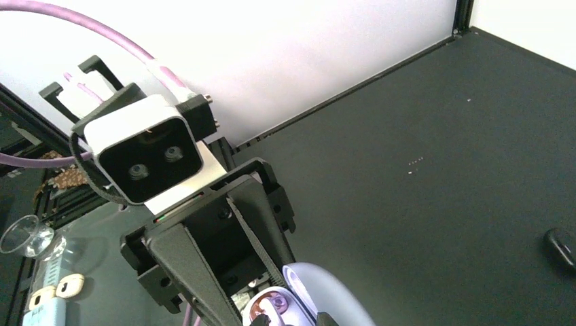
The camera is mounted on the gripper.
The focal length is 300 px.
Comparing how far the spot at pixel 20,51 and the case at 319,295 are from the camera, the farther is the spot at pixel 20,51.
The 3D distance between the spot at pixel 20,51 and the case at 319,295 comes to 65.2 centimetres.
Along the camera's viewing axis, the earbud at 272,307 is 13.0 centimetres out.
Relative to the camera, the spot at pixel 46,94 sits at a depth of 39.0 centimetres.
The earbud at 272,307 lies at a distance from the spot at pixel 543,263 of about 47.8 centimetres.
